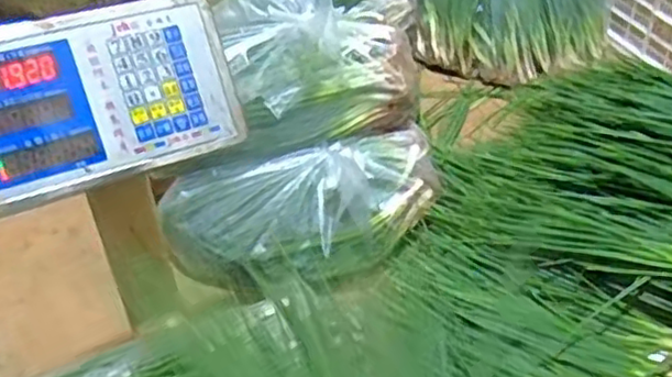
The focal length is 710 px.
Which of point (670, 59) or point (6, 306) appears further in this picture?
point (670, 59)

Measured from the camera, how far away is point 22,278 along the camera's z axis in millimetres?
1136

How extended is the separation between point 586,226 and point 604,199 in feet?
0.157

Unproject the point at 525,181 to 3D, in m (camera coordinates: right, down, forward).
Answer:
(0.284, -0.010, 1.031)

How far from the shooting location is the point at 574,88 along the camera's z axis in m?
1.004

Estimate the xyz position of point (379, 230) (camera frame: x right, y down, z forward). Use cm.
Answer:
(6.8, 6.1, 105.0)

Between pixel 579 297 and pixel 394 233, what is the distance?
283mm

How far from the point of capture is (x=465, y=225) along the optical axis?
104.9cm

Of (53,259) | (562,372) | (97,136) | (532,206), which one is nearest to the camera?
(97,136)

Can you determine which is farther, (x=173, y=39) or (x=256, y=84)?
(x=256, y=84)

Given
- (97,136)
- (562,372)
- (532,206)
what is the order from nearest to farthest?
(97,136)
(562,372)
(532,206)

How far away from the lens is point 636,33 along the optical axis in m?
1.466

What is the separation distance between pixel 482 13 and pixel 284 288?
2.364ft

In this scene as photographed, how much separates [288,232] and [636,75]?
0.559 metres

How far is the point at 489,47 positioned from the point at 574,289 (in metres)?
0.611

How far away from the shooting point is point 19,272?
1.148 metres

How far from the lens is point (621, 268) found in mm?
932

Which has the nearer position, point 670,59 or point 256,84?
point 256,84

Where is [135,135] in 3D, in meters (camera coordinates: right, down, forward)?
(-0.174, -0.048, 0.656)

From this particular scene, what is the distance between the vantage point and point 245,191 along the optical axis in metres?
1.068

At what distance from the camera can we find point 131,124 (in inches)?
25.76

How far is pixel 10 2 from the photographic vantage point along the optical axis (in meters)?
1.505

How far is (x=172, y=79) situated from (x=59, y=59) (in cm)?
9.1
